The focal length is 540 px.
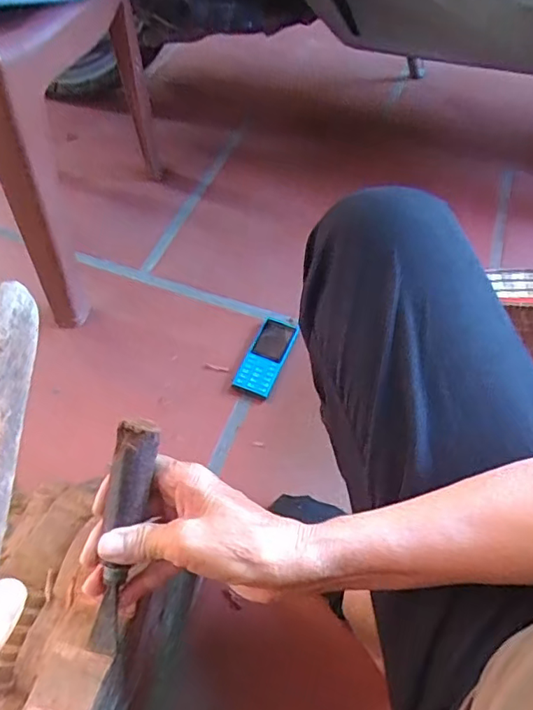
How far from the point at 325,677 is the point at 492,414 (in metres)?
0.347

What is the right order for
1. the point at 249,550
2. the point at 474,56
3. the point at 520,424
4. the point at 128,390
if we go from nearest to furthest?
the point at 249,550 < the point at 520,424 < the point at 128,390 < the point at 474,56

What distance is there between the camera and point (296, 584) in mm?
313

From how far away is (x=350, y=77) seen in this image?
4.154 feet

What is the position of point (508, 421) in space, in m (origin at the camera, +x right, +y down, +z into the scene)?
(0.156, 0.043, 0.350)

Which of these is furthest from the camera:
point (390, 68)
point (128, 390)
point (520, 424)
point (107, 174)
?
point (390, 68)

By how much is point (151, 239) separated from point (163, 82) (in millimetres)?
550

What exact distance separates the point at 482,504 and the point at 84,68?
107.5 centimetres

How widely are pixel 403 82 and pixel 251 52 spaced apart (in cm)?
34.1

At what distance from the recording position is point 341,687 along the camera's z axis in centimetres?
53.2

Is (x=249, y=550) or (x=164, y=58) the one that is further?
(x=164, y=58)

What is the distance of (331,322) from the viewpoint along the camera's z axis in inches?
14.43

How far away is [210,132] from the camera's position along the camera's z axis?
1.178m

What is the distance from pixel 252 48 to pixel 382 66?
0.925ft

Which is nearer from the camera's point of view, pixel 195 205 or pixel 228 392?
pixel 228 392

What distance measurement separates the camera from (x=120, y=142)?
1.049 metres

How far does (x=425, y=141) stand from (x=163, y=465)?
991 millimetres

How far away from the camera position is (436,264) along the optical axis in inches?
14.29

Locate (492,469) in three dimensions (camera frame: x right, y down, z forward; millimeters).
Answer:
(144, 73, 347)

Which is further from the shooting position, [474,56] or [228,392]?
[474,56]

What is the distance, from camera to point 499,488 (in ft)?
1.050

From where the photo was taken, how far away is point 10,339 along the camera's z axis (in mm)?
292

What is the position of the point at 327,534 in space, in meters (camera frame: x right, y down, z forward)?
(0.036, 0.105, 0.319)
